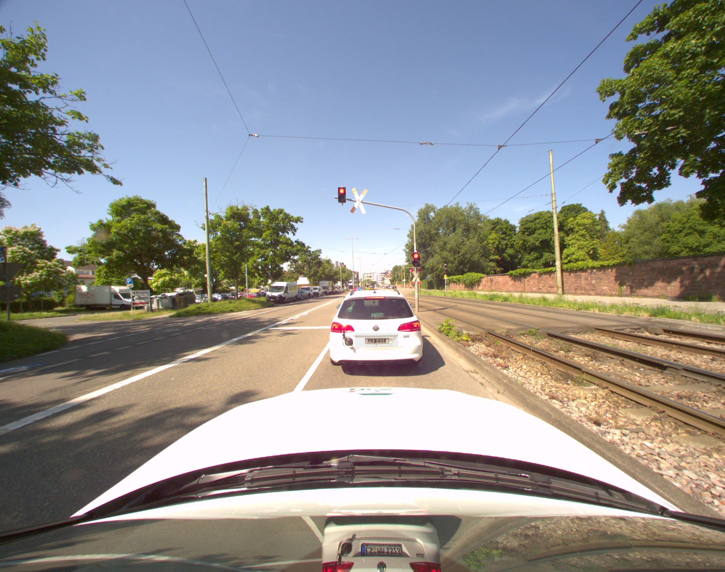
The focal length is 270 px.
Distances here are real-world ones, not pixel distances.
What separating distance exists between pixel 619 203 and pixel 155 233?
30490 mm

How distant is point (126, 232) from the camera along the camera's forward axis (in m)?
20.1

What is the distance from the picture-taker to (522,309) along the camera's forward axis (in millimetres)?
12833

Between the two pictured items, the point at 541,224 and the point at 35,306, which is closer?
the point at 35,306

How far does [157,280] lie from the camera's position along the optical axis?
47809 mm

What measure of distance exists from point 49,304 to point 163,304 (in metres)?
22.0

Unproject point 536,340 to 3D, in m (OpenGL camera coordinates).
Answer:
(3.87, -1.28, -6.24)

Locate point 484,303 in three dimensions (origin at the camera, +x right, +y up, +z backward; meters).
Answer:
(7.63, -1.21, -17.77)

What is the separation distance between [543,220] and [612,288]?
69.5 meters

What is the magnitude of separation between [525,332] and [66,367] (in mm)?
11214

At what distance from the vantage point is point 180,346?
7.42 m

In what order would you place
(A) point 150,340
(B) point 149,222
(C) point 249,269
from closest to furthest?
(A) point 150,340 < (B) point 149,222 < (C) point 249,269

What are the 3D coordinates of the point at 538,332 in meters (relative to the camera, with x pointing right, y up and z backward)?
(4.73, -1.30, -7.49)

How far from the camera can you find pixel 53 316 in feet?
86.6

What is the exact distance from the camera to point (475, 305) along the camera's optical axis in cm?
1583

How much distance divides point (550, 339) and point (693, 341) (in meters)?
2.95

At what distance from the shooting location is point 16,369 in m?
6.09

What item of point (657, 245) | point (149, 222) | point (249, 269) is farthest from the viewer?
point (657, 245)

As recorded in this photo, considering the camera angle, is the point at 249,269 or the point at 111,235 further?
the point at 249,269

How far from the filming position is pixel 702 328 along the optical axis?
702cm

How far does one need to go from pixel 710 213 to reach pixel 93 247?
3724cm

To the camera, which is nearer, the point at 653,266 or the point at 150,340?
the point at 150,340

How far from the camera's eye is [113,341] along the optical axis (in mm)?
9479
